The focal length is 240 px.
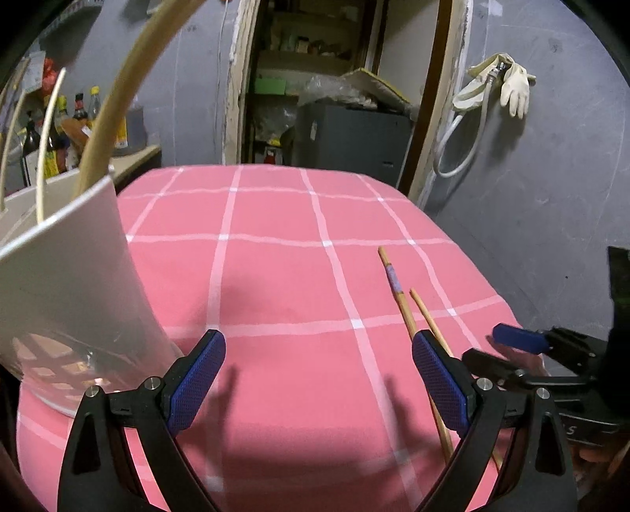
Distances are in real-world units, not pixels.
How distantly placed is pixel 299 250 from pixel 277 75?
1905mm

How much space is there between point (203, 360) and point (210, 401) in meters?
0.054

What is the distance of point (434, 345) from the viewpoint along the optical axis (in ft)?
0.301

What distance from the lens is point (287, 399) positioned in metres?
0.128

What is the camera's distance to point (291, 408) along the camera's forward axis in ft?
0.407

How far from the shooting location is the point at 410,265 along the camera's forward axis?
246 mm

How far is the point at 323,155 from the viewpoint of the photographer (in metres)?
1.048

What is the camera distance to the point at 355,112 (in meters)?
0.948

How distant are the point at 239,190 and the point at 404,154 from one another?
115.0 cm

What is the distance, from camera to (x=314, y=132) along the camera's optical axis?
1.045 m

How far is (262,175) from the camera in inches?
13.52

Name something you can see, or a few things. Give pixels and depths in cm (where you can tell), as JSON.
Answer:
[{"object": "white utensil holder", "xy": [75, 276]}, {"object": "pink checked tablecloth", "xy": [284, 276], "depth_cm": 20.4}]

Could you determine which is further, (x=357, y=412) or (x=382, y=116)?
(x=382, y=116)

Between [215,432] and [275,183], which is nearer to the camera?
[215,432]

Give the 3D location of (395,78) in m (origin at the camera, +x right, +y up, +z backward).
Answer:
(0.497, 1.179, -1.120)

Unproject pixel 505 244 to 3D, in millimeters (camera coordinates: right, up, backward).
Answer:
(610, 70, -604)

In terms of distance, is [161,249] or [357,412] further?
[161,249]

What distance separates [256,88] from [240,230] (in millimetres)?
1695
